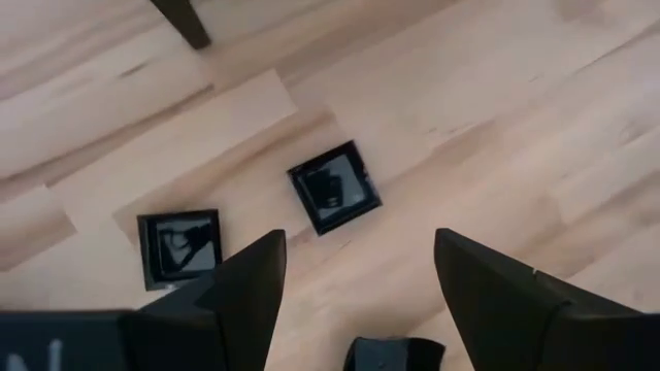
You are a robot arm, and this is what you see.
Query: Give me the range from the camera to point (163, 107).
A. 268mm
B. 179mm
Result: A.
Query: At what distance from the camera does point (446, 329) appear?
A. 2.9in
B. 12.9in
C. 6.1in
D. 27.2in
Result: B.
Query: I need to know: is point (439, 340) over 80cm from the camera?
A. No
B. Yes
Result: A.
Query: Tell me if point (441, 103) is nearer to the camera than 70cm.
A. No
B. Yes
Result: B.
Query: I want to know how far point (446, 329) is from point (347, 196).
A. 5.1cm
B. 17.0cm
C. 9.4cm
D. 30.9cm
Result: B.
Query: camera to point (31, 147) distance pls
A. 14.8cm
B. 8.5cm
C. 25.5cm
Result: C.
